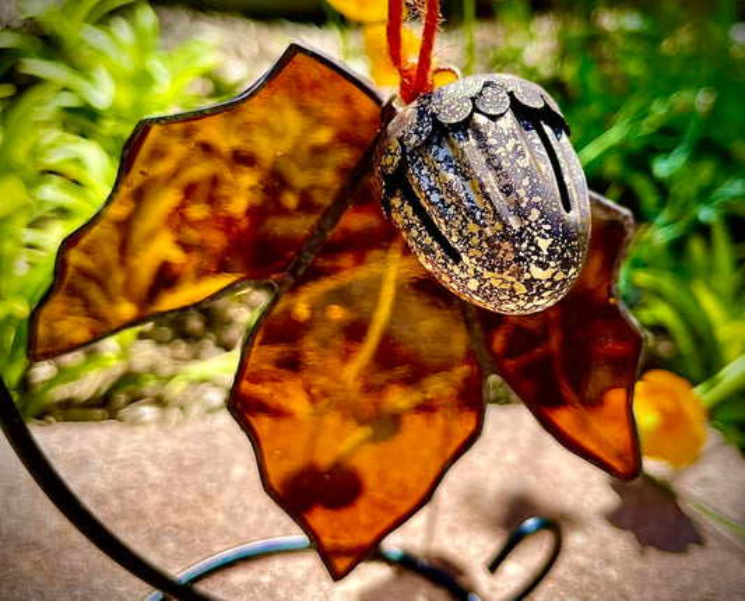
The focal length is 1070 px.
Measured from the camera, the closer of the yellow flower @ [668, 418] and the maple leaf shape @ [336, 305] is the maple leaf shape.
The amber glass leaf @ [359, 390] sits 20.1 cm from the camera.
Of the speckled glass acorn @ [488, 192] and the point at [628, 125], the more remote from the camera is the point at [628, 125].
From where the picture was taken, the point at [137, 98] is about 42.8 cm away.
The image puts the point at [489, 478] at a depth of 32.1 cm.
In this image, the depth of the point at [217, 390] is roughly 37.9 cm.
